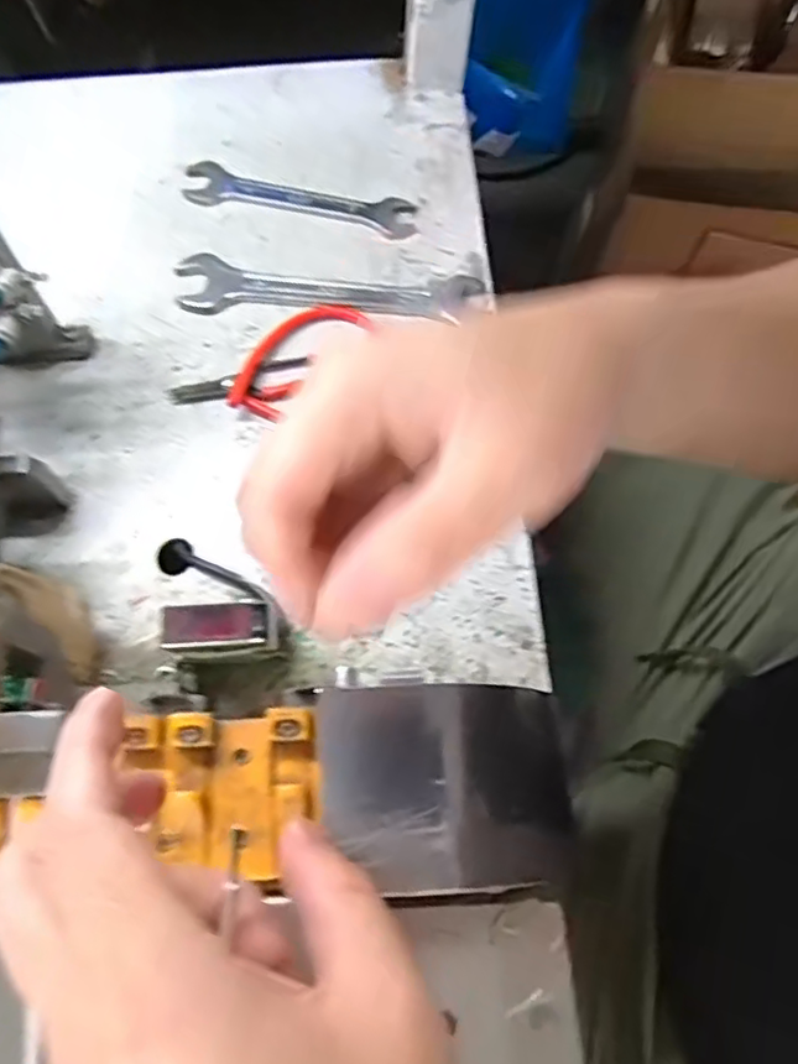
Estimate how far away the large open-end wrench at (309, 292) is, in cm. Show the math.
Edge pixels: (179, 277), (482, 280)
Real span parallel to the image plane ≈ 19.2 cm
Span in the image = √((482 − 179)² + (280 − 277)²) = 303 px
Focal length ≈ 730 px
Depth = focal length × real span ÷ span in the image = 730 × 19.2 ÷ 303 = 46.3 cm
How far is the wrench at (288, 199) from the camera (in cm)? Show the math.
Edge pixels: (191, 179), (416, 224)
Real span parallel to the image plane ≈ 15.5 cm
Span in the image = √((416 − 191)² + (224 − 179)²) = 229 px
Depth = focal length × real span ÷ span in the image = 730 × 15.5 ÷ 229 = 49.4 cm
